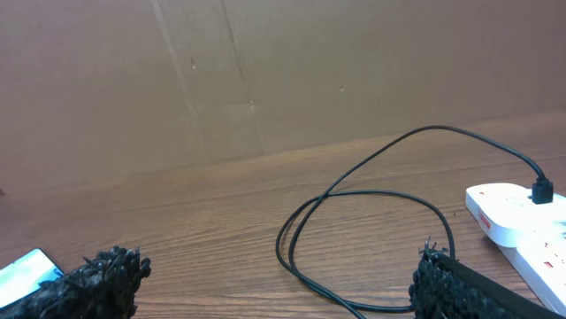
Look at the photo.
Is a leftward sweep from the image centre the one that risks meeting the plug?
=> No
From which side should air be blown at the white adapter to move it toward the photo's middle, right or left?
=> Right
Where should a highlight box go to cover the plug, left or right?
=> Right
